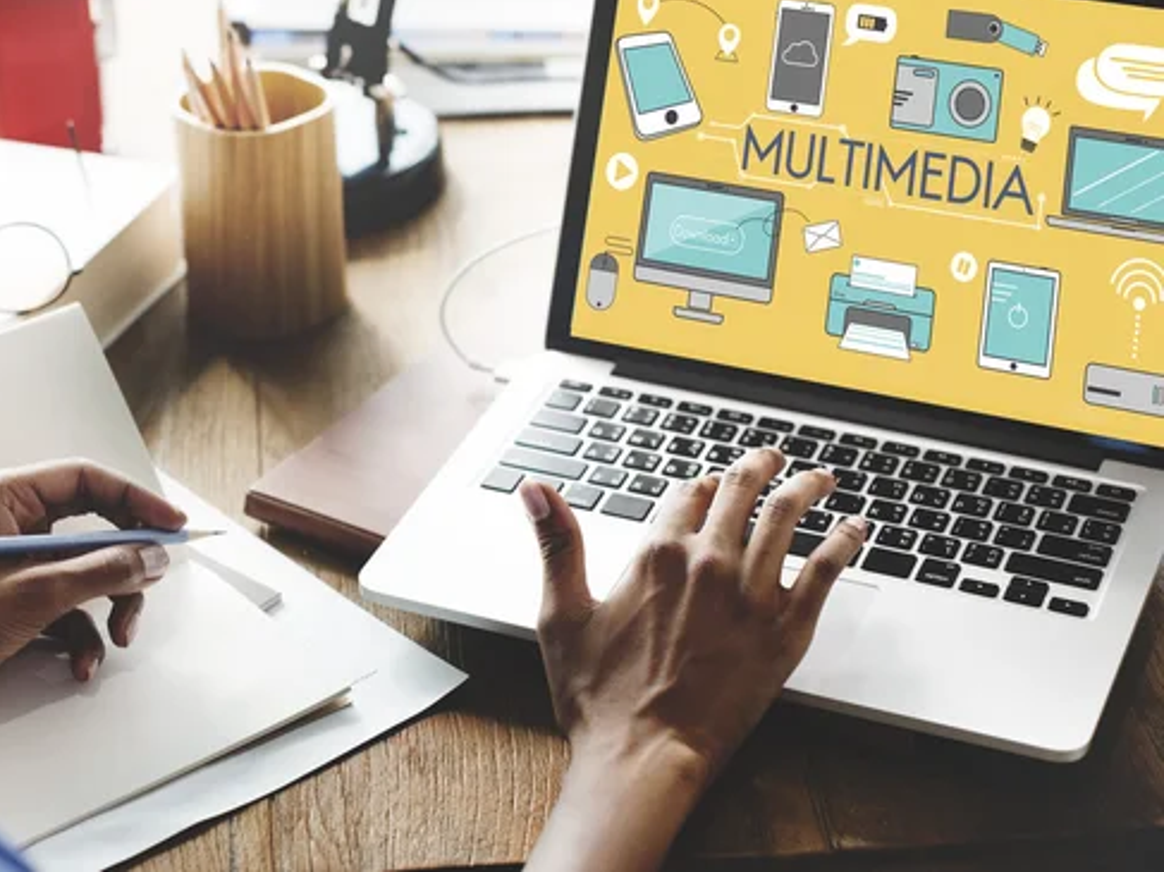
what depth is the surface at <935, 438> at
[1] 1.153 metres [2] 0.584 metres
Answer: 1
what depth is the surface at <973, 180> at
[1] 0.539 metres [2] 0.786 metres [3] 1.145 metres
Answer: 3
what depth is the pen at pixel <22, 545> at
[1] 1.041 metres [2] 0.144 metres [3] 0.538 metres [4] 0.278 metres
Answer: 1
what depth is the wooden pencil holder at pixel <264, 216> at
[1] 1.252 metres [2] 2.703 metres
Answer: 1
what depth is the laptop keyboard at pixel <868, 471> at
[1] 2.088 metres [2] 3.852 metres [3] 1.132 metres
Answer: 3
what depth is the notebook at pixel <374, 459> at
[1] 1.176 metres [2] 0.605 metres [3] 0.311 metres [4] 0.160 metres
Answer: 1
